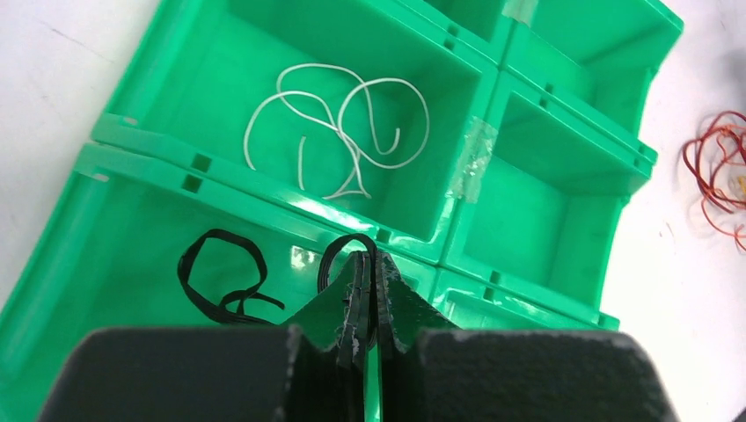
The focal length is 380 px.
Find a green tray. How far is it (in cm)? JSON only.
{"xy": [221, 44], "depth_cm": 23.2}
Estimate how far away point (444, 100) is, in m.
0.24
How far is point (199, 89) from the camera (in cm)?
22.6
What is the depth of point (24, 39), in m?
0.20
